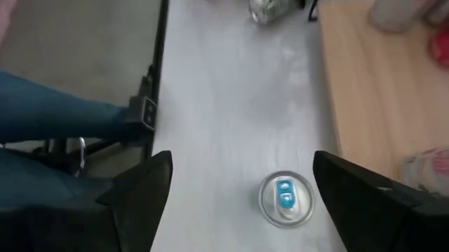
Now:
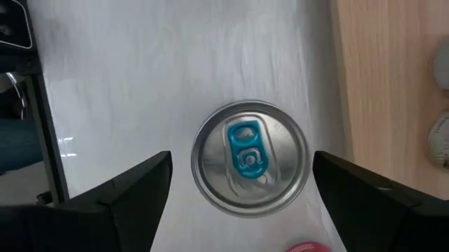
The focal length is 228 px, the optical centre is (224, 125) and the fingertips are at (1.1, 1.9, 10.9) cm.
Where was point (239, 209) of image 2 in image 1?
[277, 224]
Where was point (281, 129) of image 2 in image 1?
[302, 186]
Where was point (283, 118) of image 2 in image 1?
[303, 180]
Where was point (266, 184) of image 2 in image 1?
[293, 212]
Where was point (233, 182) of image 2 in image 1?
[276, 208]
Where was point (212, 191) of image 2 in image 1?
[265, 211]
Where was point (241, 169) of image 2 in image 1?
[281, 202]
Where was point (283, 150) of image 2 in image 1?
[303, 197]
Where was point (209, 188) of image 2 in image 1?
[264, 209]
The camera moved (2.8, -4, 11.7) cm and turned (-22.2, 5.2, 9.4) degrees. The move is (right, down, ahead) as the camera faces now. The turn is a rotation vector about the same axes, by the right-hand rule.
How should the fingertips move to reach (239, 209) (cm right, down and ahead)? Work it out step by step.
In image 1: (277, 224)
Lens distortion: small
Without the rotation = (277, 224) rotated by (22.2, -5.2, -9.4) degrees = (259, 122)
Disparity in y = 122 - 209 = -87 px
Pixels from centre = 122 - 125 = -3 px
Depth = (focal length * move down - pixels from centre * move ahead) / disparity = (228 * (-4) - (-3) * 11.7) / (-87) = (-912 - (-35.1)) / (-87) = -876.9 / (-87) = 10.1 cm
Right of the camera = (x - centre x) * depth / focal length = (239 - 224) * 10.1 / 228 = 0.7 cm
Down from the camera = (y - centre y) * depth / focal length = (209 - 125) * 10.1 / 228 = 3.7 cm
From the fingertips = (right, down, depth) - fingertips = (0.7, 3.7, 10.1) - (1.1, 1.9, 10.9) = (-0.4, 1.8, -0.8) cm
Would closing now pinch that exact spot? maybe
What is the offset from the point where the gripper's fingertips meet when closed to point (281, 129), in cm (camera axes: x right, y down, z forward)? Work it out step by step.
In image 1: (302, 186)
Lens distortion: small
Without the rotation = (302, 186) rotated by (22.2, -5.2, -9.4) degrees = (280, 85)
Disparity in y = 85 - 129 = -44 px
Pixels from centre = 85 - 125 = -40 px
Depth = (focal length * move down - pixels from centre * move ahead) / disparity = (228 * (-4) - (-40) * 11.7) / (-44) = (-912 - (-468)) / (-44) = -444 / (-44) = 10.1 cm
Right of the camera = (x - centre x) * depth / focal length = (281 - 224) * 10.1 / 228 = 2.5 cm
Down from the camera = (y - centre y) * depth / focal length = (129 - 125) * 10.1 / 228 = 0.2 cm
From the fingertips = (right, down, depth) - fingertips = (2.5, 0.2, 10.1) - (1.1, 1.9, 10.9) = (1.4, -1.7, -0.8) cm
Would closing now pinch that exact spot? no
